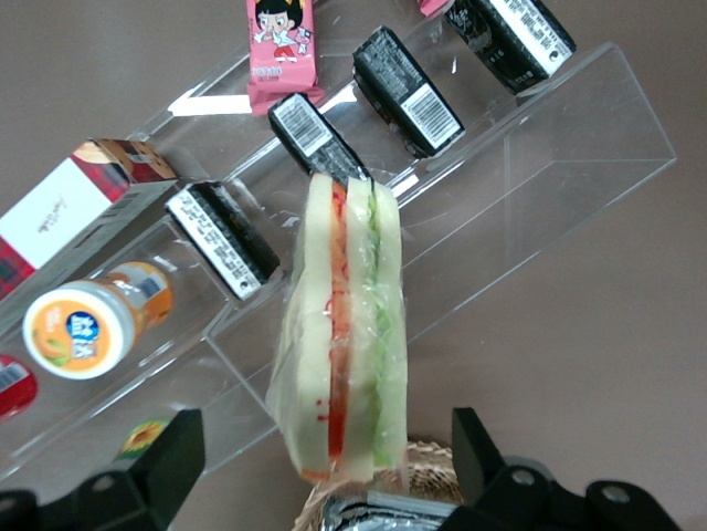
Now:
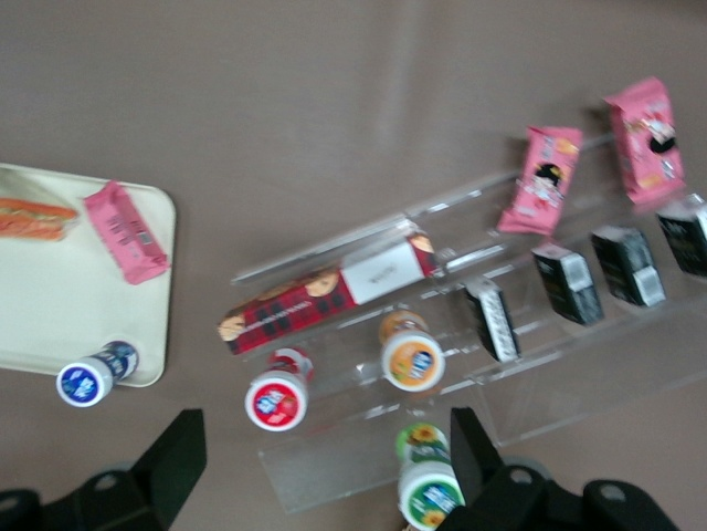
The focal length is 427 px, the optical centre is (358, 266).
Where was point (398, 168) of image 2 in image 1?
[115, 75]
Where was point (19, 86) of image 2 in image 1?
out of view
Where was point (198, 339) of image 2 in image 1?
out of view
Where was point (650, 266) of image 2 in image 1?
[419, 81]
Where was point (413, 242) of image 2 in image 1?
[76, 155]
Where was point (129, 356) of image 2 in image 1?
out of view
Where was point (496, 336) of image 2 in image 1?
[221, 262]
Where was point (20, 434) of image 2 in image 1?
out of view
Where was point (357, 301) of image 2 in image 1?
[35, 265]
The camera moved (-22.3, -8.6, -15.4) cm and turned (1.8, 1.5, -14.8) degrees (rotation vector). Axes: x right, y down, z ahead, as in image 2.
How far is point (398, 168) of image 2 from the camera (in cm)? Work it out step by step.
Same point in image 1: (115, 75)
Lens distortion: small
With the camera's turn undone = (115, 75) rotated by (-1.8, -1.5, 14.8) degrees = (159, 32)
Disparity in x = 159 - 398 = -239 px
Pixels from centre = 159 - 358 = -199 px
Depth = (focal length * move right - pixels from centre * move ahead) / disparity = (427 * (-22.3) - (-199) * (-15.4)) / (-239) = (-9522.1 - 3064.6) / (-239) = -12586.7 / (-239) = 52.7 cm
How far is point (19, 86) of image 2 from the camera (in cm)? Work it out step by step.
Same point in image 1: out of view, so can't triangulate
Depth: about 51.7 cm
